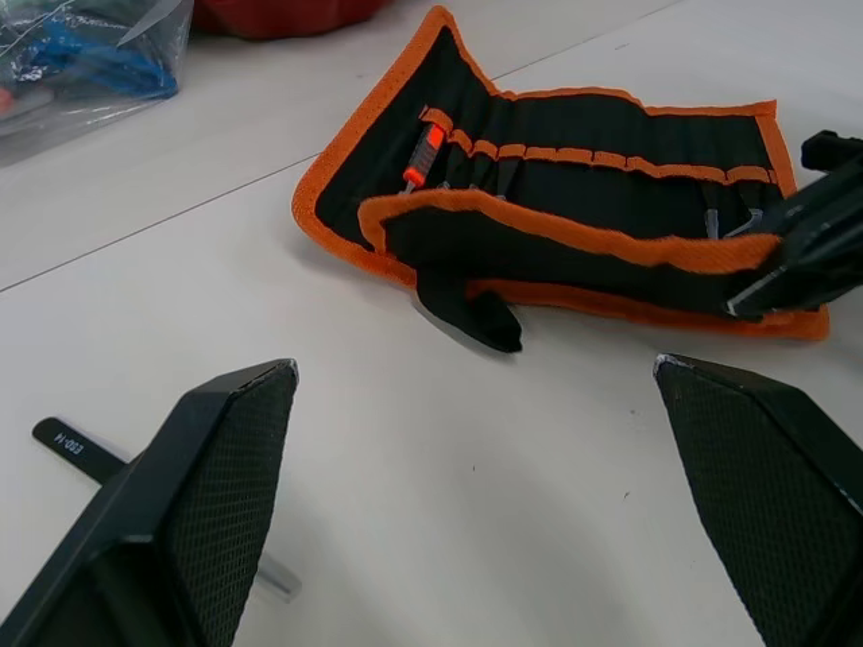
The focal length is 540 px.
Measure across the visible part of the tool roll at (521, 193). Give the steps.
True size ≈ 16.7 cm
Edges: (333, 140), (764, 262)
Apparent size = √((764 - 333)² + (262 - 140)²) = 448 px
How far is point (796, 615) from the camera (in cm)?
6.5
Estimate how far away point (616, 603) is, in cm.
13.4
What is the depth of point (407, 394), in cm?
18.1
